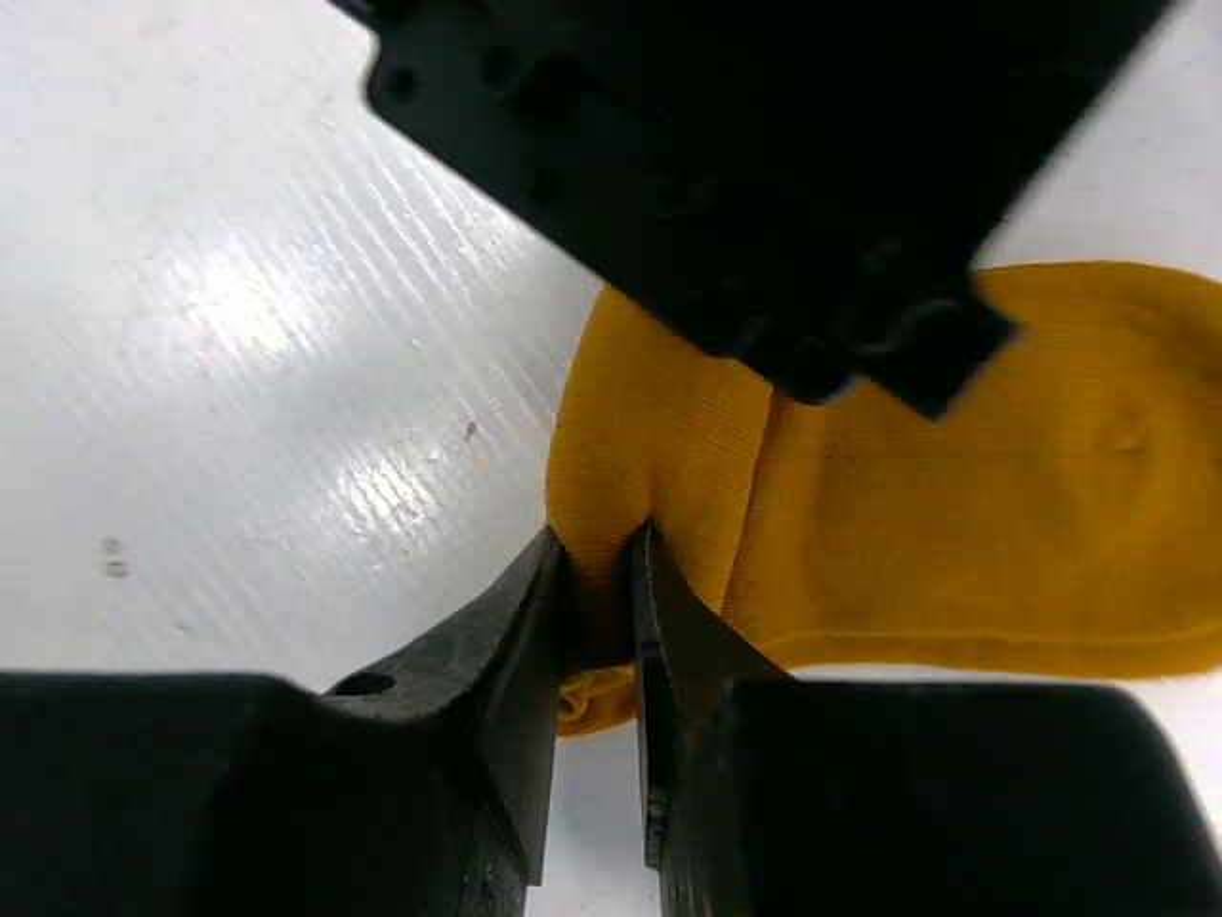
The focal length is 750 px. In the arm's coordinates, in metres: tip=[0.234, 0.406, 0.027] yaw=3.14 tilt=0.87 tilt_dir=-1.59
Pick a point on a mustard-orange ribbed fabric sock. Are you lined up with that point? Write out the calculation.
Mustard-orange ribbed fabric sock: pixel (1037, 530)
Spot straight below the gripper: (599, 547)
Error right in the picture ≈ 0.094 m
Error up in the picture ≈ 0.002 m
Picture right, in the arm's axes = (cos(yaw), sin(yaw)) = (cos(3.14), sin(3.14)) = (-1.000, 0.002)
Picture up, in the arm's axes = (-sin(yaw), cos(yaw)) = (-0.002, -1.000)
Move = error right × picture right + error up × picture up = 0.094 × (-1.000, 0.002) + 0.002 × (-0.002, -1.000) = (-0.094, -0.002) m
Goal = tip + move = (0.234, 0.406) + (-0.094, -0.002) = (0.140, 0.404) m
Length of the move = √((-0.094)² + (-0.002)²) = 0.094 m
Lined up (within 0.02 m)? 0.094 ≥ 0.02, so no
